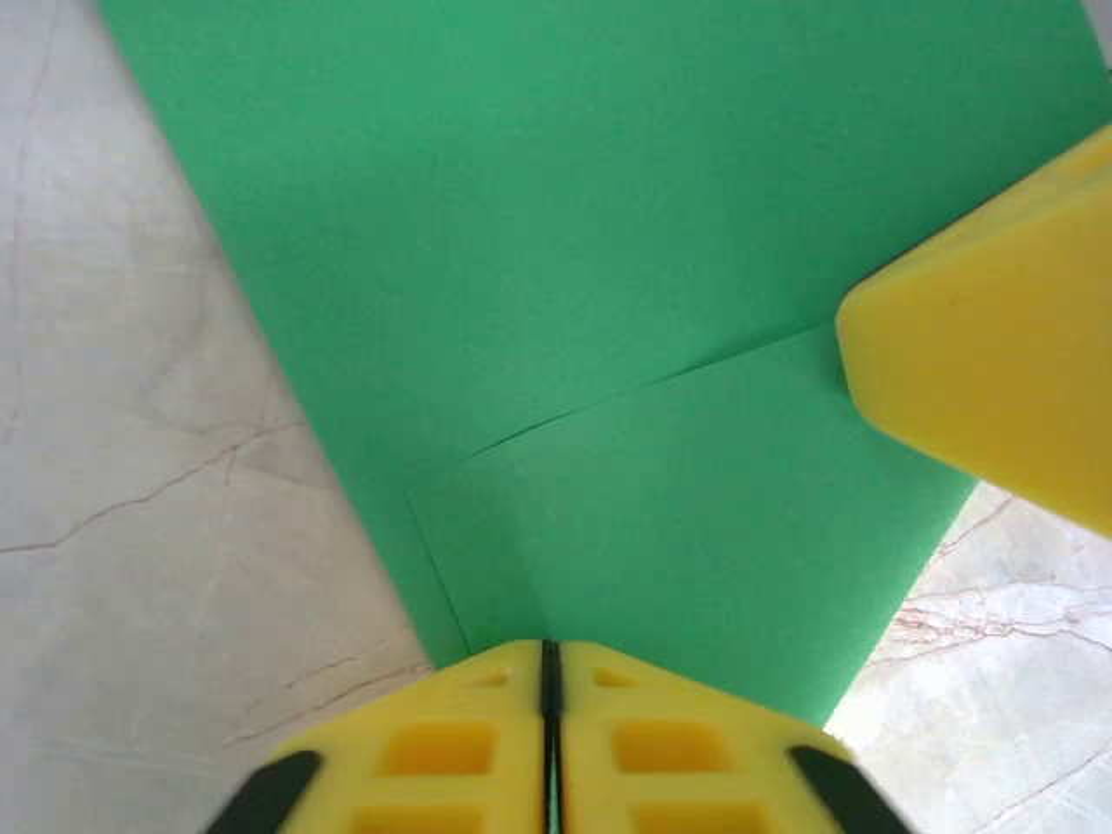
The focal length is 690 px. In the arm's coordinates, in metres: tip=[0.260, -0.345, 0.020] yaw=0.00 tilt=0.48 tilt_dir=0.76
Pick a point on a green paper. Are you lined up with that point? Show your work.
Green paper: at (496, 216)
Going straight down, the gripper lands at: (545, 668)
Error right in the picture: about -0.007 m
Error up in the picture: about 0.061 m
Picture right, in the arm's axes = (cos(yaw), sin(yaw)) = (cos(0.00), sin(0.00)) = (1.000, 0.000)
Picture up, in the arm's axes = (-sin(yaw), cos(yaw)) = (0.000, 1.000)
Move = error right * picture right + error up * picture up = -0.007 * (1.000, 0.000) + 0.061 * (0.000, 1.000) = (-0.007, 0.061) m
New position = tip + move = (0.260, -0.345) + (-0.007, 0.061) = (0.253, -0.284) m
Distance to move = sqrt((-0.007)^2 + 0.061^2) = 0.061 m
Lined up (within 0.02 m)? 0.061 >= 0.02, so no
